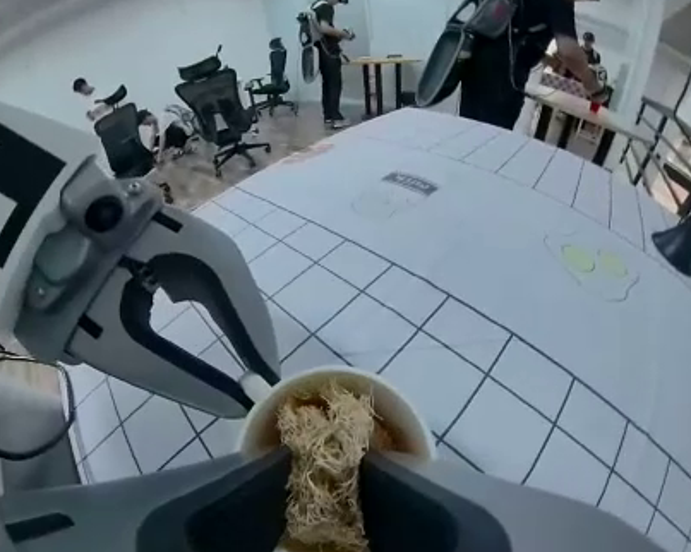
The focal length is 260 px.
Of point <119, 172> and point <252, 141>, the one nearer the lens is point <119, 172>.
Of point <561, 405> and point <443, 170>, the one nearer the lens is point <561, 405>.
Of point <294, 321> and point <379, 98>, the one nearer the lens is point <294, 321>.
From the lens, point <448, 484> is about 0.06 m away.
